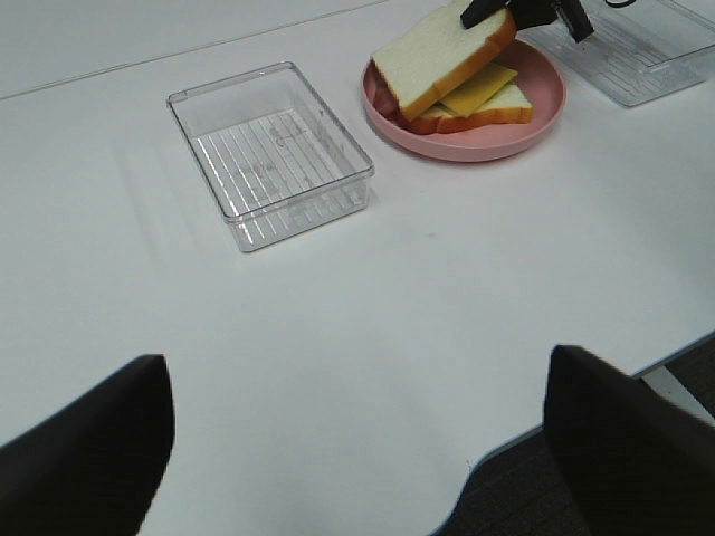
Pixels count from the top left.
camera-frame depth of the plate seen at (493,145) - 20.2 inches
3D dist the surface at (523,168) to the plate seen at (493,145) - 1.6 inches
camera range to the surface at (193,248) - 18.6 inches
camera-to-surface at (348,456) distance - 13.9 inches
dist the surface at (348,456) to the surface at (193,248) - 8.7 inches
